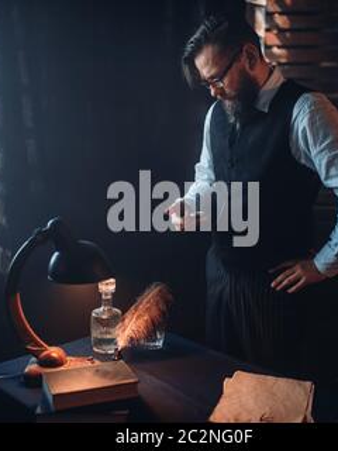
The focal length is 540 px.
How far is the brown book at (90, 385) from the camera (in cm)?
137.8
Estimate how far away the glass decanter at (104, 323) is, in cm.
168.3
